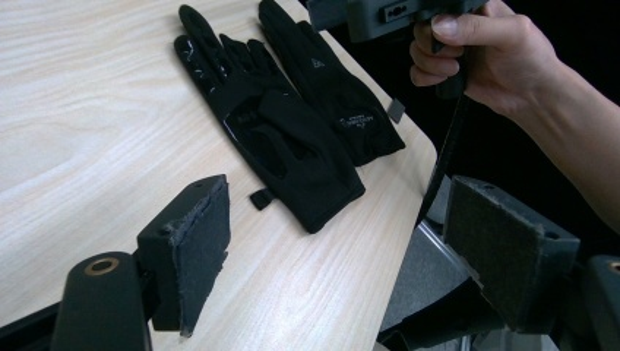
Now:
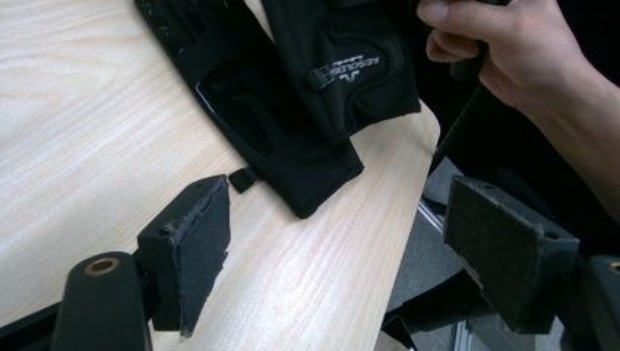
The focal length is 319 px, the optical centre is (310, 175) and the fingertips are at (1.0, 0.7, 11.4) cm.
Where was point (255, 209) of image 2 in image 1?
[271, 224]
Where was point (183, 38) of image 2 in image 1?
[214, 79]
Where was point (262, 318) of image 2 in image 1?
[277, 316]
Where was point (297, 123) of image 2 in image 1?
[308, 150]
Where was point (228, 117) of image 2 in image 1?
[250, 146]
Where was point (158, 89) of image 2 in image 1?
[193, 122]
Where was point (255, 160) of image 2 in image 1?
[271, 182]
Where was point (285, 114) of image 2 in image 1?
[298, 143]
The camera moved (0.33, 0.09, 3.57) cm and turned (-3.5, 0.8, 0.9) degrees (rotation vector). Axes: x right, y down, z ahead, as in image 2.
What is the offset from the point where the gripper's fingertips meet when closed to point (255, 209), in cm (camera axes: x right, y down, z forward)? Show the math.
Match in image 1: (271, 224)
Lens distortion: small, but the point shifts too little to triangulate reliably
Depth by eye ≈ 19.8 cm
Right of the camera = (x - centre x) · depth / focal length = (255 - 310) · 19.8 / 319 = -3.4 cm
Down from the camera = (y - centre y) · depth / focal length = (209 - 175) · 19.8 / 319 = 2.1 cm
Offset = (right, down, depth) - fingertips = (-3.4, 2.1, 19.8) - (1.0, 0.7, 11.4) = (-4.4, 1.4, 8.4) cm
Between the fingers? no
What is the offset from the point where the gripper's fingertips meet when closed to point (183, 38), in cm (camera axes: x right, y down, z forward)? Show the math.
Match in image 1: (214, 79)
Lens distortion: small
With the camera's turn undone = (214, 79) rotated by (3.5, -0.8, -0.9) degrees = (205, 58)
Disparity in x = 205 - 183 = 22 px
Pixels from centre = 205 - 310 = -105 px
Depth = (focal length · move right - pixels from centre · move ahead) / disparity = (319 · 0.33 - (-105) · 3.57) / 22 = (105.27 - (-374.85)) / 22 = 480.12 / 22 = 21.8 cm
Right of the camera = (x - centre x) · depth / focal length = (183 - 310) · 21.8 / 319 = -8.7 cm
Down from the camera = (y - centre y) · depth / focal length = (38 - 175) · 21.8 / 319 = -9.4 cm
Offset = (right, down, depth) - fingertips = (-8.7, -9.4, 21.8) - (1.0, 0.7, 11.4) = (-9.7, -10.1, 10.4) cm
Between the fingers? no
